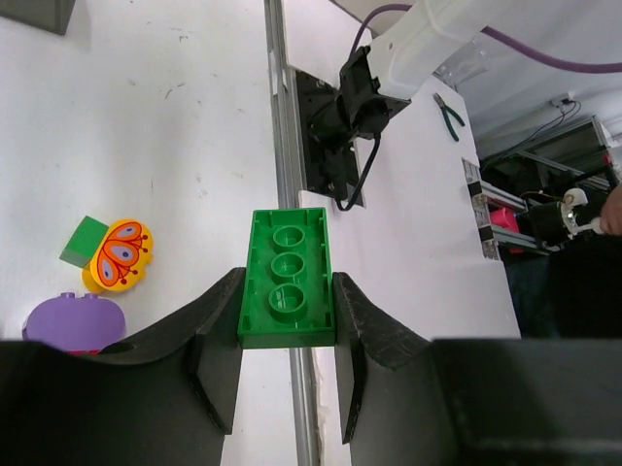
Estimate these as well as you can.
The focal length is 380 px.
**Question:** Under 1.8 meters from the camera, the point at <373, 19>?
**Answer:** yes

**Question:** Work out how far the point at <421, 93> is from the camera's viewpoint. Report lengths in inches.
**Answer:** 33.0 inches

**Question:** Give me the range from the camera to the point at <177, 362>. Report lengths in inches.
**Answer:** 2.7 inches

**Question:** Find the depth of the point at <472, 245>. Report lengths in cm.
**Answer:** 79.0 centimeters

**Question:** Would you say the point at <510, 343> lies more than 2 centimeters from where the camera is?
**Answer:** yes

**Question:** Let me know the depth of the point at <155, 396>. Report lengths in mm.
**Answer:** 58 millimeters

